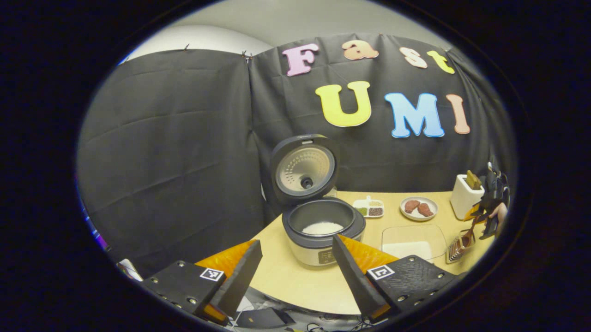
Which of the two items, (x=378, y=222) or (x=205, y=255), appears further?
(x=205, y=255)

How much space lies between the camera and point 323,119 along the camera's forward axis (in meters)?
0.90

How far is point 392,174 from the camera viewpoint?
0.79 m

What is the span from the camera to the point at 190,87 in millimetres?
648

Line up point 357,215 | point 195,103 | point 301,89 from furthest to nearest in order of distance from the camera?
point 301,89, point 195,103, point 357,215

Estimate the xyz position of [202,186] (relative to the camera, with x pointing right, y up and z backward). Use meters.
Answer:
(-0.574, -0.111, -0.781)

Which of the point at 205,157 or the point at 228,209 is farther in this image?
the point at 228,209

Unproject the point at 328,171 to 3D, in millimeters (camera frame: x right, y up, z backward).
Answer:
(119, -6, -529)

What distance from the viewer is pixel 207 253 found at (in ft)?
2.37

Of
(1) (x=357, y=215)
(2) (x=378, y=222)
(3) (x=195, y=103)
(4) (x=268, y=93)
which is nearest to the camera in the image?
(1) (x=357, y=215)

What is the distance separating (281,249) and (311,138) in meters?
0.47

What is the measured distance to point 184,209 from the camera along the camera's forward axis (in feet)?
2.20

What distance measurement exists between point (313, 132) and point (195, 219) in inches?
39.47

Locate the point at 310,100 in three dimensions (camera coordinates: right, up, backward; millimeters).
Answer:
(103, 533, -893)

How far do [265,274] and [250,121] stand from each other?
1108 millimetres

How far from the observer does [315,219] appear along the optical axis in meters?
0.55

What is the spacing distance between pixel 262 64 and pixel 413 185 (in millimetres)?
1583

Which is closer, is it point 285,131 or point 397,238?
point 397,238

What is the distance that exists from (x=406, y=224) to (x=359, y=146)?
585 mm

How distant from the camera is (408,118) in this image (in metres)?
0.64

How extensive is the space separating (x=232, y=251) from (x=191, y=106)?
1.00 meters

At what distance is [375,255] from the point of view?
0.09 metres

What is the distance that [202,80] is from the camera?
70.4 cm
